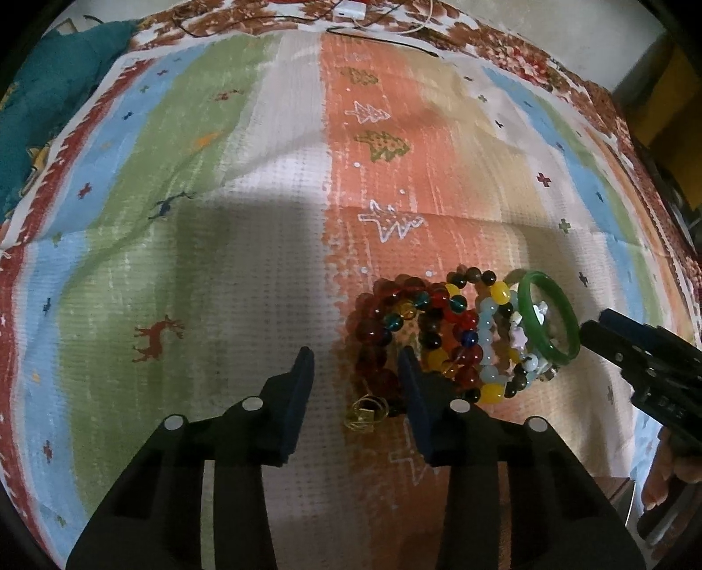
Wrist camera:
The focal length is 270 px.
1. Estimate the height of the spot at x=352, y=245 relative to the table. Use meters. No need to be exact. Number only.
0.00
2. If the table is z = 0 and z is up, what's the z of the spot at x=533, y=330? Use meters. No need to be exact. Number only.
0.02
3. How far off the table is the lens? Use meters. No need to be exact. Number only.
0.13
